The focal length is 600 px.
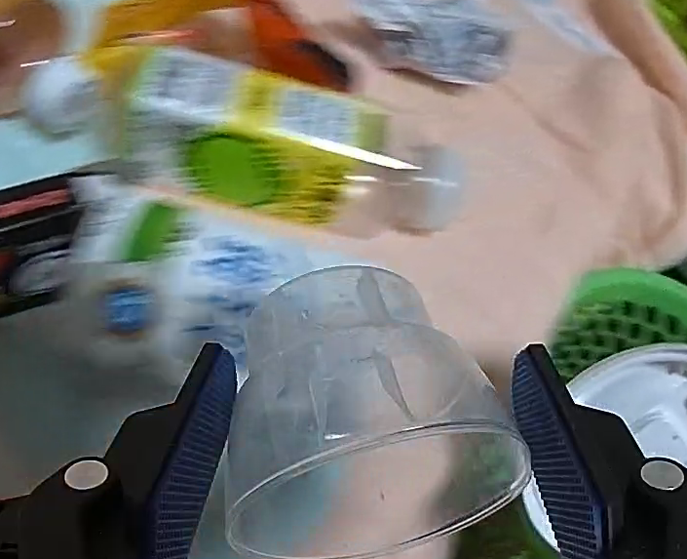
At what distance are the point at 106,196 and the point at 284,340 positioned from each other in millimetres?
103

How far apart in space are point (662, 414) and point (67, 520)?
0.617ft

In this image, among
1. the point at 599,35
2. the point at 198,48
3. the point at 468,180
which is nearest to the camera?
the point at 198,48

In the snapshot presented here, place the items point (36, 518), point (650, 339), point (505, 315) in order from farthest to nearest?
point (650, 339), point (505, 315), point (36, 518)

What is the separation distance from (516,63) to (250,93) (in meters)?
0.262

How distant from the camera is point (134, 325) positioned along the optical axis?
0.179 metres

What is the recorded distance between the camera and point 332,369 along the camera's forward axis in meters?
0.121

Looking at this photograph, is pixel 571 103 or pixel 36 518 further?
pixel 571 103

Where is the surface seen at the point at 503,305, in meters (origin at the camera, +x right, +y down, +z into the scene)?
(0.079, 0.014, 0.291)

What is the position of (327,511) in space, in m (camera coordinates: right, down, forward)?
(-0.004, 0.056, 0.138)

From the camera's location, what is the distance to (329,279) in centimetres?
14.7

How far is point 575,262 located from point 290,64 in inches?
7.59

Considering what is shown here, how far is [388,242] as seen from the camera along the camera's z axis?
0.949ft

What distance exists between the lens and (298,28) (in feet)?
0.808

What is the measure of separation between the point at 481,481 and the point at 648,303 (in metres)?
0.339

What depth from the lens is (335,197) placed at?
10.20 inches

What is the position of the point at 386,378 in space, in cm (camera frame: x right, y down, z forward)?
(0.8, 1.9, 11.7)

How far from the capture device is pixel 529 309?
29.6 cm

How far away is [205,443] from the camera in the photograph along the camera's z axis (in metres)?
0.105

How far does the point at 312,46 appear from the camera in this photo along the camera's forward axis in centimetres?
25.0

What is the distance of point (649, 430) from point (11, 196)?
0.779 ft

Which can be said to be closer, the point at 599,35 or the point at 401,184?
the point at 401,184

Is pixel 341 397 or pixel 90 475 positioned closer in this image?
pixel 90 475
